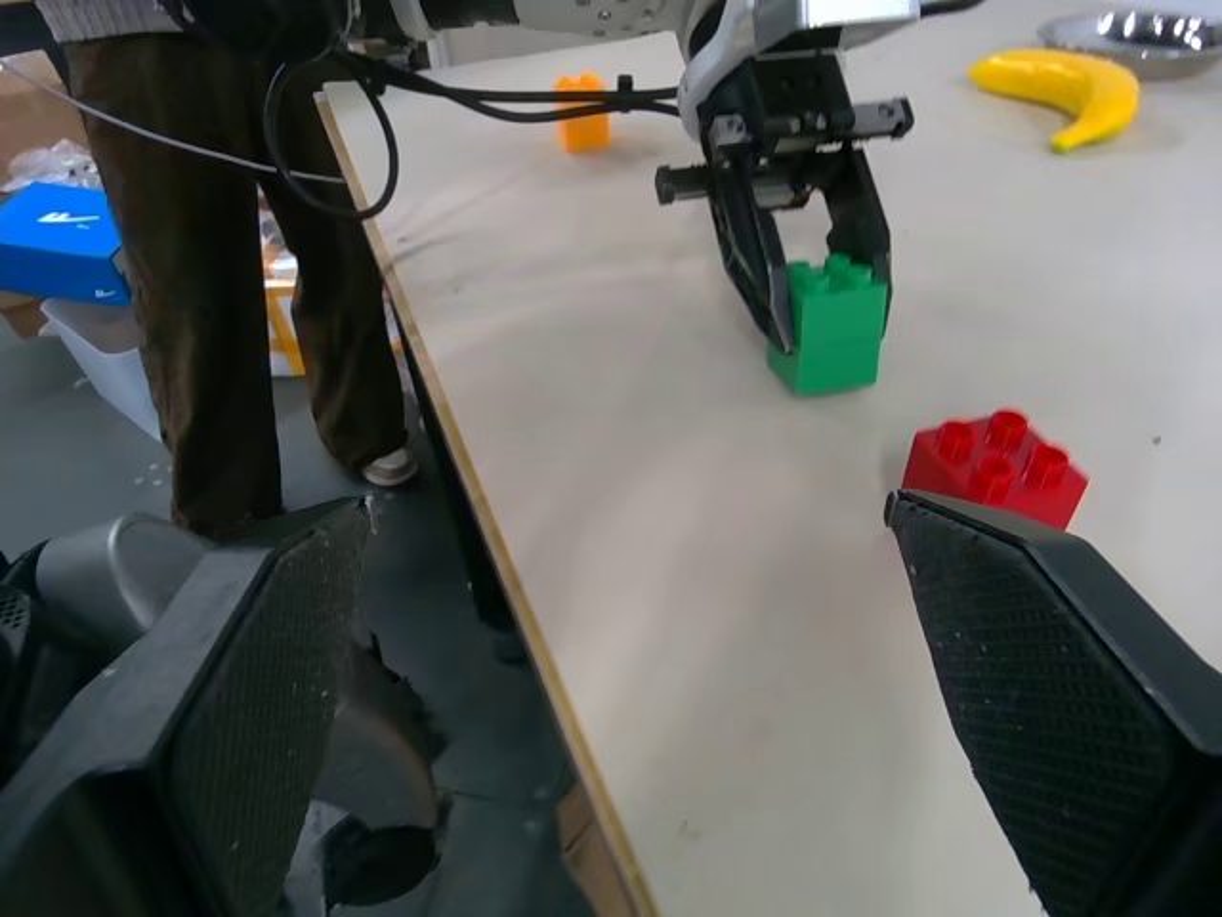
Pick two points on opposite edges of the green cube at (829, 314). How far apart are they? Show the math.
Actual size ~ 4.9 cm
Endpoints: (818, 395), (838, 257)
Size in the image = sqrt((838 - 818)**2 + (395 - 257)**2) = 139 px
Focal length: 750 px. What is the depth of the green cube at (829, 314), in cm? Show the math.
Depth = focal length * actual size / size in the image = 750 * 4.9 / 139 = 26.4 cm
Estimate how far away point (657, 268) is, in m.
0.369
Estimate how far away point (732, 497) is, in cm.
24.3
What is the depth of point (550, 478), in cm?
25.9
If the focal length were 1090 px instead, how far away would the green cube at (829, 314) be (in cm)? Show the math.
Depth = focal length * actual size / size in the image = 1090 * 4.9 / 139 = 38.4 cm
